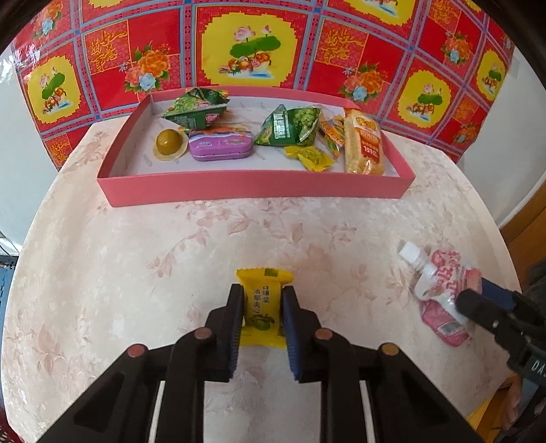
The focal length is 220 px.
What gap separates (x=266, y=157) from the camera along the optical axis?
0.663 ft

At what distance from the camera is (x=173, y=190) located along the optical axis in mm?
147

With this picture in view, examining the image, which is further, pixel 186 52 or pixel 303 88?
pixel 303 88

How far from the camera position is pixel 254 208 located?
0.545 ft

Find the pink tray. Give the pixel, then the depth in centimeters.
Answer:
[255, 191], 16.5 centimeters

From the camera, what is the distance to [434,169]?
27.3 cm

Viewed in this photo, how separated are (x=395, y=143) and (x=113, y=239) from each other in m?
0.372

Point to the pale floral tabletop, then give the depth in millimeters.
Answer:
(125,248), 128 millimeters

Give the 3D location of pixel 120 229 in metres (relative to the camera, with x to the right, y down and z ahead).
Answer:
(-0.114, 0.005, 0.136)

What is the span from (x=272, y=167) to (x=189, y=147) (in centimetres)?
8.4

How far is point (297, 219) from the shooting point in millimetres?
166

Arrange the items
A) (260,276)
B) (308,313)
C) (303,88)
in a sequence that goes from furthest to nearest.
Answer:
(303,88) → (260,276) → (308,313)

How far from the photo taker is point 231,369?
63mm

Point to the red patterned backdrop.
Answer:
(255, 36)

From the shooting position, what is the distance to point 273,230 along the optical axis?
0.515 feet

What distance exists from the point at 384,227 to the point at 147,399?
200 mm

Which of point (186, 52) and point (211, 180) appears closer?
point (211, 180)

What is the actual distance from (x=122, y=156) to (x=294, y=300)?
190 mm

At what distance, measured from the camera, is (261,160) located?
199 millimetres

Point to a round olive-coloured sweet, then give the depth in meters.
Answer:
[169,142], 0.180 meters

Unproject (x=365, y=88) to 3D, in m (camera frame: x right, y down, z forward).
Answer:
(0.138, -0.198, 0.262)

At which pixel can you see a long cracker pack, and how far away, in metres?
(364,144), 0.190 metres

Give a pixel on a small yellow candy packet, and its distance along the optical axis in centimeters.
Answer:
[264,298], 10.7 centimeters
